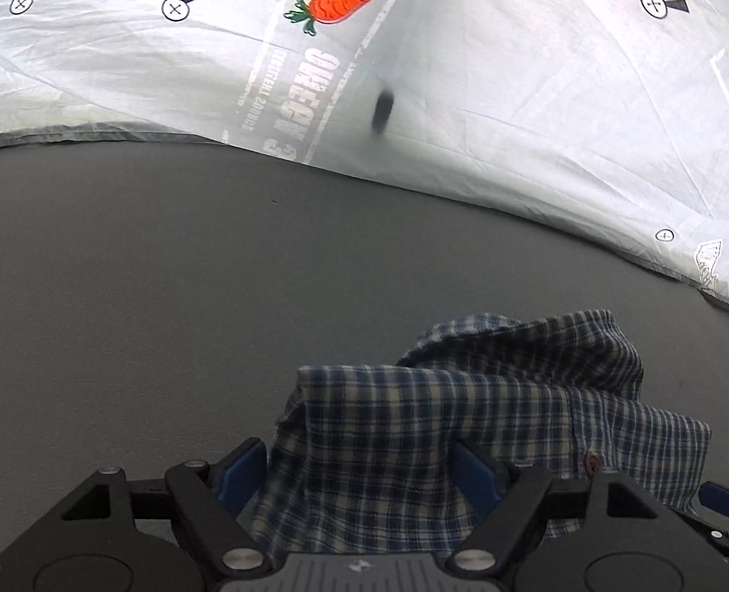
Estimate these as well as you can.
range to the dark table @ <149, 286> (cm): 24.5
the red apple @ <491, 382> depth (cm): No red apple in this image
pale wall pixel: No pale wall visible
